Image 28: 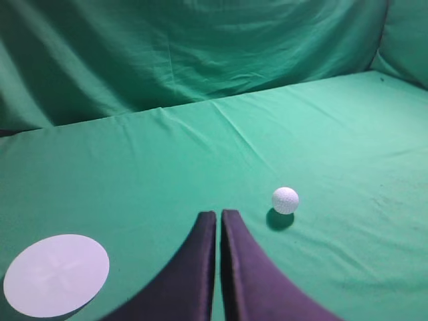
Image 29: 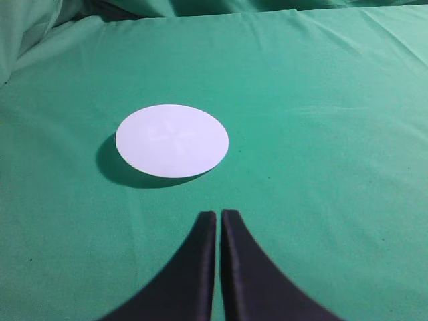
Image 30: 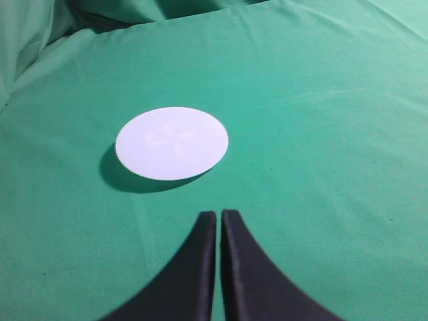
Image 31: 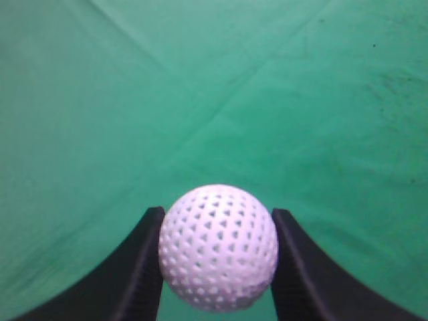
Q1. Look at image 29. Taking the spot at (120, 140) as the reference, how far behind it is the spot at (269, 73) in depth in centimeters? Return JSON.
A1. {"answer_cm": 13.3}

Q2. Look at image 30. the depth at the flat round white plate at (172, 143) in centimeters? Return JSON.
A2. {"answer_cm": 34.6}

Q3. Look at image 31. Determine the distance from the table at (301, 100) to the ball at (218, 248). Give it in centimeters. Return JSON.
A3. {"answer_cm": 22.5}

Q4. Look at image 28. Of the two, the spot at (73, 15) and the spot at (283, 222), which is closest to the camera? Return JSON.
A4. {"answer": "spot at (283, 222)"}

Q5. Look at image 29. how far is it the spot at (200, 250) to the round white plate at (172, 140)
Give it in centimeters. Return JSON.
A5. {"answer_cm": 26.2}

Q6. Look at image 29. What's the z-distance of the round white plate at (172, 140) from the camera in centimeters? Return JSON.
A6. {"answer_cm": 34.4}

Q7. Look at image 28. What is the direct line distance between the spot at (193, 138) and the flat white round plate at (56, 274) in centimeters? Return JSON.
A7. {"answer_cm": 36.2}

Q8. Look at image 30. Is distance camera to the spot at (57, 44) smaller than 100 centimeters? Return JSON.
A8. {"answer": true}

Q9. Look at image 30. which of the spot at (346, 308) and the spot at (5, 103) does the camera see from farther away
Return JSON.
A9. {"answer": "spot at (5, 103)"}

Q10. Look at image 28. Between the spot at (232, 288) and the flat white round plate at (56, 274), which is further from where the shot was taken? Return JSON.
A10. {"answer": "flat white round plate at (56, 274)"}

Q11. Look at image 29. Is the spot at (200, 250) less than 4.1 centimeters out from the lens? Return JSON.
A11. {"answer": false}

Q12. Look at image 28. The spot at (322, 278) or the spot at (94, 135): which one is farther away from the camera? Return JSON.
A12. {"answer": "spot at (94, 135)"}

